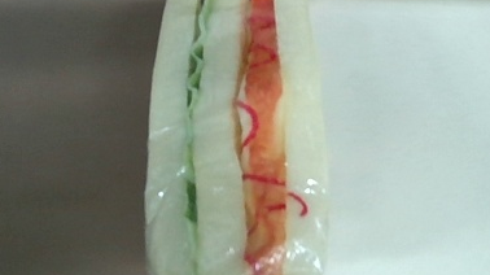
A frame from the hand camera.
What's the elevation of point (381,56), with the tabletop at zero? 0 mm
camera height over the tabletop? 257 mm
